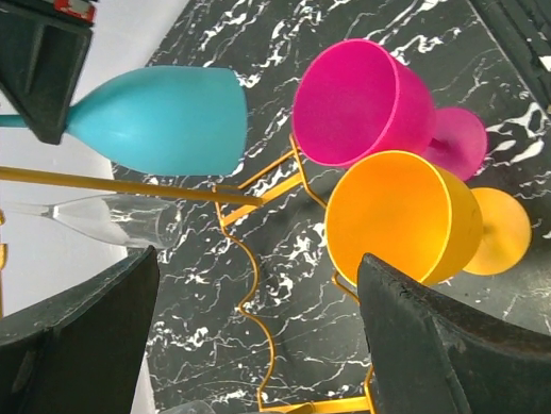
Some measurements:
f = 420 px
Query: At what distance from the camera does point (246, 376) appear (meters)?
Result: 0.554 m
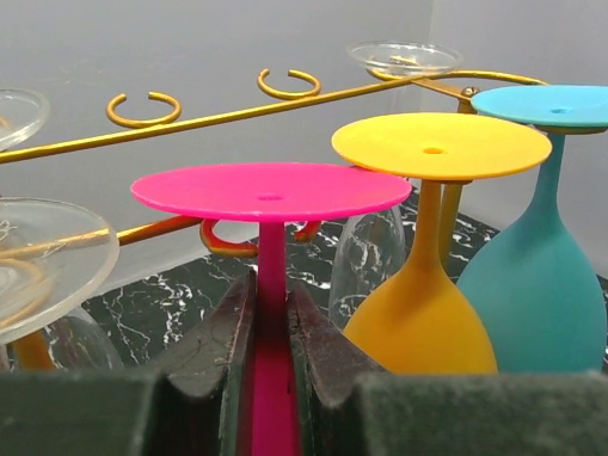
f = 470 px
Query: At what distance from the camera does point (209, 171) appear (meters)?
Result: 0.148 m
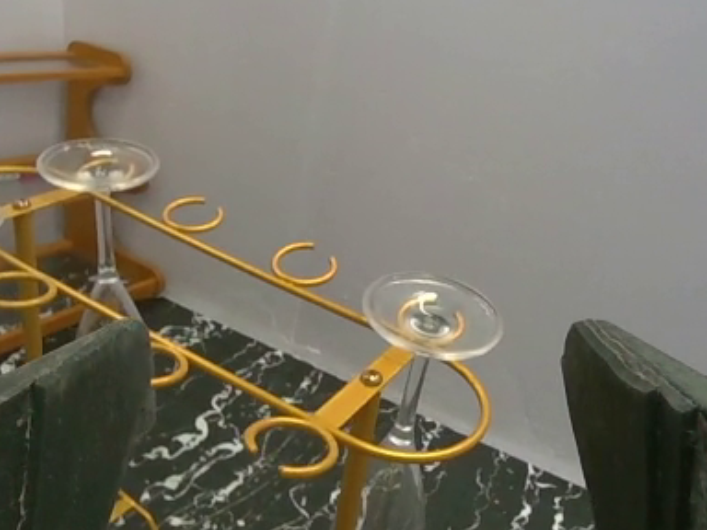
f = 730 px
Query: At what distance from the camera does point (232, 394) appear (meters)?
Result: 0.818 m
